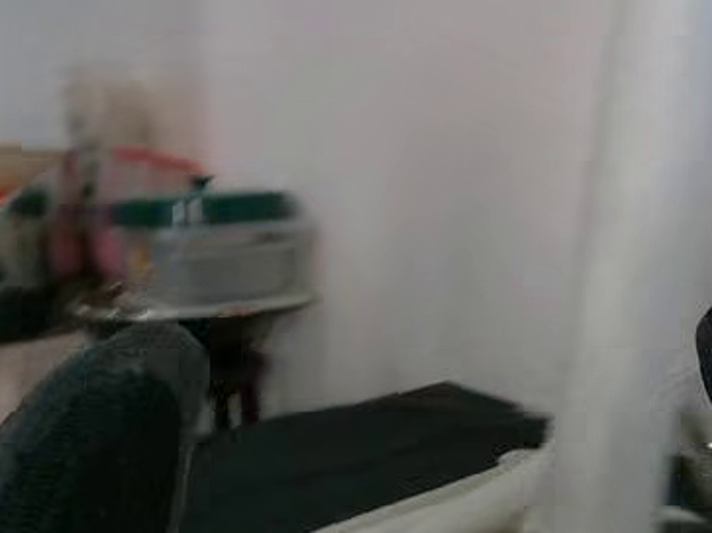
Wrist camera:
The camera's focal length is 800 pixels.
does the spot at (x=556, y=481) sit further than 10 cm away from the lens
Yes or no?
Yes.
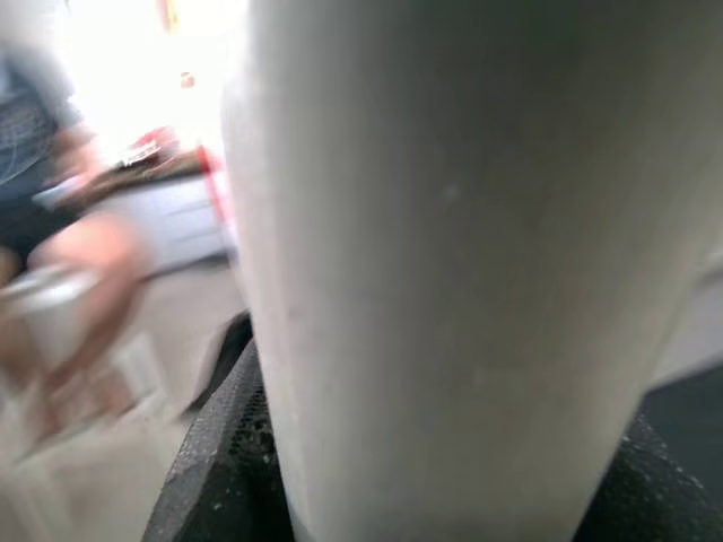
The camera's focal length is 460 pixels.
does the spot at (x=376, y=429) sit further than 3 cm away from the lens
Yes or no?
Yes.
